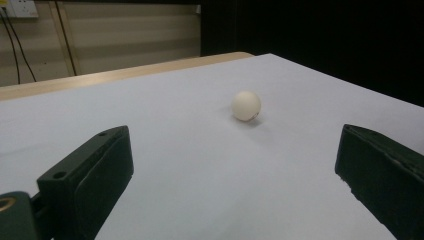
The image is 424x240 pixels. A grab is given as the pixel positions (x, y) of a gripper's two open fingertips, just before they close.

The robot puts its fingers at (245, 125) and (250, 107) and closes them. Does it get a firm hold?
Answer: Yes

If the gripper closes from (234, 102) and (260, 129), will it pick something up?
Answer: Yes

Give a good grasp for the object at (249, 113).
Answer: [[230, 104], [260, 126]]

